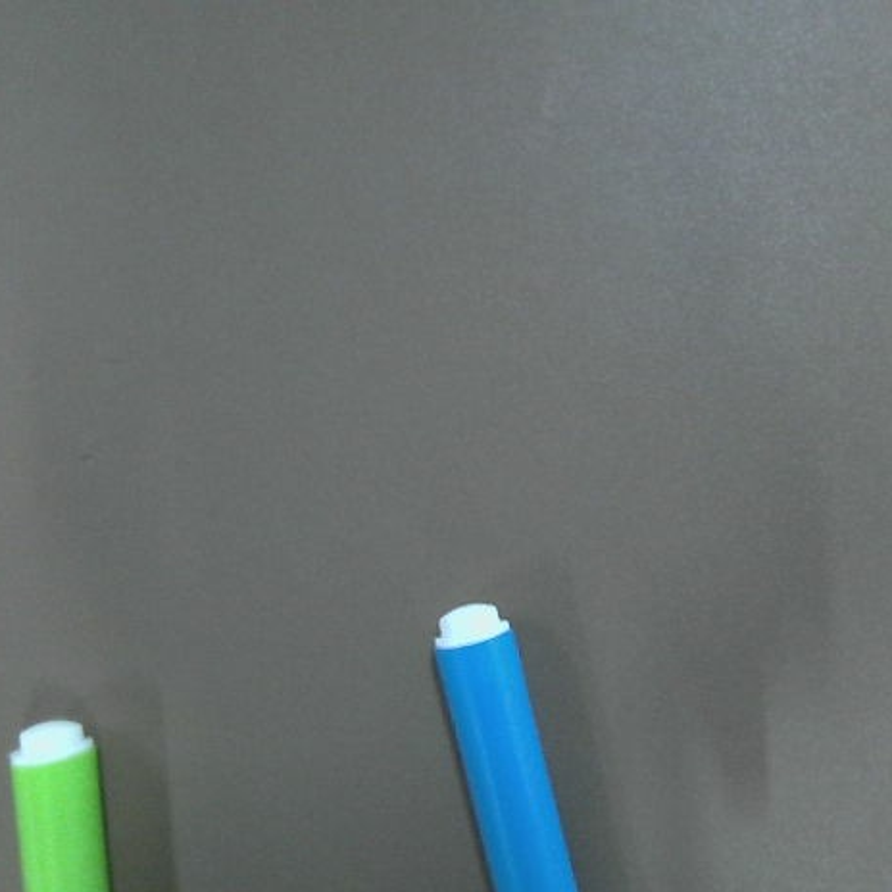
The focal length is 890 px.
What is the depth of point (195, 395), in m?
0.191
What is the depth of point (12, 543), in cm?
19.1
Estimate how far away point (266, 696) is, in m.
0.187
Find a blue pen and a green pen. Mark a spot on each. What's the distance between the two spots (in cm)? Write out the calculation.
Blue pen: pixel (475, 644), depth ≈ 17.1 cm
Green pen: pixel (56, 779), depth ≈ 17.6 cm
Difference across the image ≈ 8.8 cm
Depth difference = 17.6 - 17.1 = 0.5 cm
Distance = √(difference across the image² + depth difference²) = √(8.8² + 0.5²) = 8.8 cm
